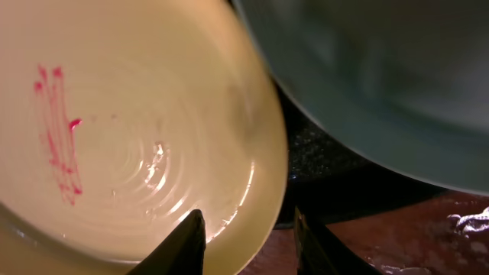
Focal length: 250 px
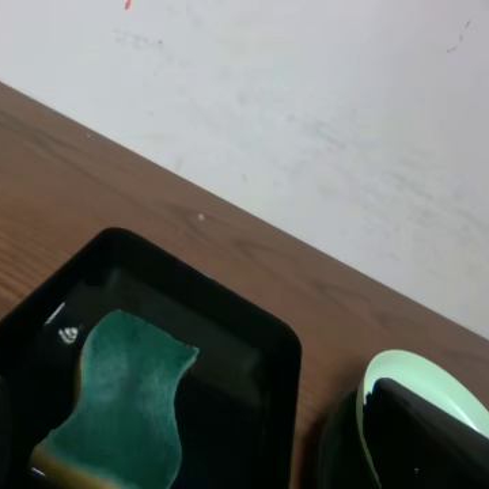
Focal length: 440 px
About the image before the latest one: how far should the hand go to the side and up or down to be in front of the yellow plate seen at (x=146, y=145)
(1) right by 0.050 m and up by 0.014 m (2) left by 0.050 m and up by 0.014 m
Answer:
(2)
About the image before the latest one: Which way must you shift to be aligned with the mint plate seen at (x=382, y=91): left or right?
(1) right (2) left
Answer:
(1)
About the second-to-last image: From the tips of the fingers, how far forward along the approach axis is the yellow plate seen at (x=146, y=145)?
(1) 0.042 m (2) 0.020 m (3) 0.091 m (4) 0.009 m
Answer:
(1)
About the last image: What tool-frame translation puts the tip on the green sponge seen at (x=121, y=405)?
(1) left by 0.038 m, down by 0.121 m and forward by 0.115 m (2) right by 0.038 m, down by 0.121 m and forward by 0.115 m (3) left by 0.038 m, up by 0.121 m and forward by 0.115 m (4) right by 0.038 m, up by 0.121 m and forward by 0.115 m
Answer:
(1)
